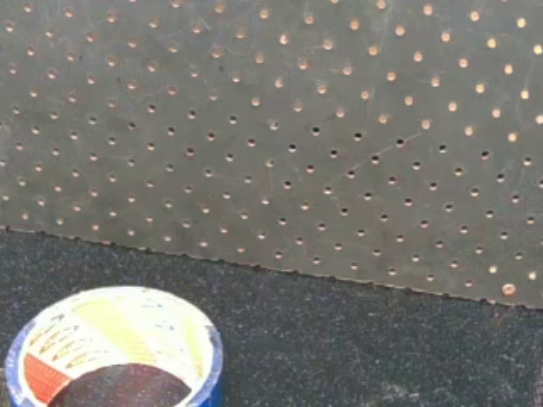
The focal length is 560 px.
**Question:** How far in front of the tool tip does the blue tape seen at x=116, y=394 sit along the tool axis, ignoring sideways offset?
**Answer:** 12.9 cm

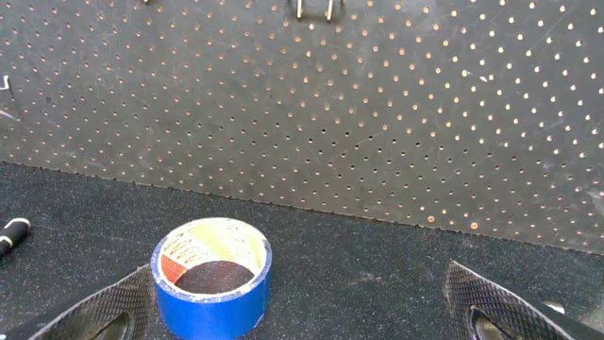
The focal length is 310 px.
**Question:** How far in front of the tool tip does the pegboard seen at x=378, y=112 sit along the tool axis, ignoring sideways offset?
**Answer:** 24.2 cm

